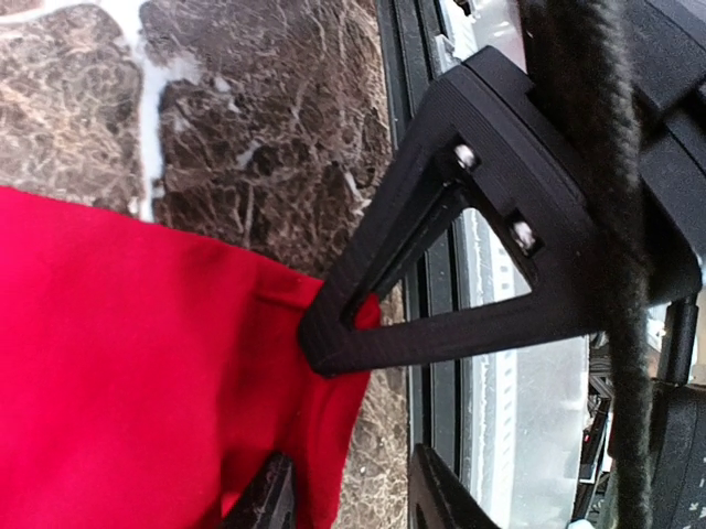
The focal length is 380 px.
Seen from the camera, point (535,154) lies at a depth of 6.3 cm.
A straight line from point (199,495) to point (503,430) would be 19.9 cm long.
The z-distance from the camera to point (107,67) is 7.0 cm.
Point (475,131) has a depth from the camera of 7.1 cm.
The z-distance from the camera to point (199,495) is 6.8 cm.
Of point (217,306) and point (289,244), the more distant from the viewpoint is point (289,244).
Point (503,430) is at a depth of 20.8 cm.
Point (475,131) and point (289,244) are 6.0 cm apart.
